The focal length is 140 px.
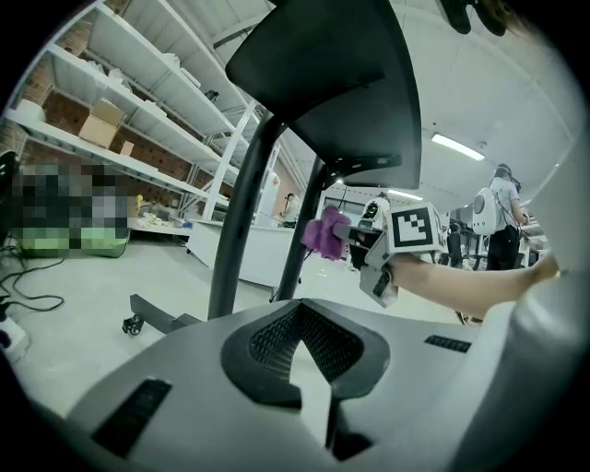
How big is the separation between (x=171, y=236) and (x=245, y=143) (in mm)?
1593

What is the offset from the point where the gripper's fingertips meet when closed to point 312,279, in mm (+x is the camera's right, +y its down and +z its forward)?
(148, 455, 1331)

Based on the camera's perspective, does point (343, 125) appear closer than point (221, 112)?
Yes

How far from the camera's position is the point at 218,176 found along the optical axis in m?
1.382

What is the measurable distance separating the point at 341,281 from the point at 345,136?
5.417ft

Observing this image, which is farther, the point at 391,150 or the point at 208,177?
the point at 208,177

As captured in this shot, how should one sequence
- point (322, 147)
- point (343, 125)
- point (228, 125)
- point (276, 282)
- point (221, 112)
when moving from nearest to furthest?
point (343, 125) < point (322, 147) < point (276, 282) < point (228, 125) < point (221, 112)

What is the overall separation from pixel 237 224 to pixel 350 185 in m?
0.426

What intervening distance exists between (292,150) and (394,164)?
14.353 ft

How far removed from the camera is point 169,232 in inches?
39.44

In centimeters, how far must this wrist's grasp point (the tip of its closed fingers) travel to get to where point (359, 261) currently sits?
18.2

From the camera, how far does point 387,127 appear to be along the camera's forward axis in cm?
19.4

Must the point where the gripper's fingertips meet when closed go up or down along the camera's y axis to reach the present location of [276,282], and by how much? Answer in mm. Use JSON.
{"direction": "down", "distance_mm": 250}

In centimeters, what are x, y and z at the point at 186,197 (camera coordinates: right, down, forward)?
(-148.9, -46.8, 155.1)

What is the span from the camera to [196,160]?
1.467m

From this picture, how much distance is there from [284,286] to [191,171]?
210.0 centimetres

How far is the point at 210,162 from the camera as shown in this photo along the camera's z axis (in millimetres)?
1472

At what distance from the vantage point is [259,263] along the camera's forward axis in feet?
2.790

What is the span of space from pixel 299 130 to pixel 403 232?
0.943 feet

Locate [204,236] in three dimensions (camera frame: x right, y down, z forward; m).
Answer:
(-0.762, 0.033, 1.012)

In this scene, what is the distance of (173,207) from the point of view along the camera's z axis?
4.930ft

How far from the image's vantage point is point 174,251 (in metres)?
1.019

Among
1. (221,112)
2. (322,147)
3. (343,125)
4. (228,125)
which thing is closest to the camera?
(343,125)

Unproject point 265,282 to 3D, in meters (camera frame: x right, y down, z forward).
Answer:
(-0.194, 0.310, 0.818)

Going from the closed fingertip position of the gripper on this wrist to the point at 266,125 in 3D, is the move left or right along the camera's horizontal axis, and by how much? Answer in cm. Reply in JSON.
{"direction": "left", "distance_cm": 6.9}

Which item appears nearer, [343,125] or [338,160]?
[343,125]

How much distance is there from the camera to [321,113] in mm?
211
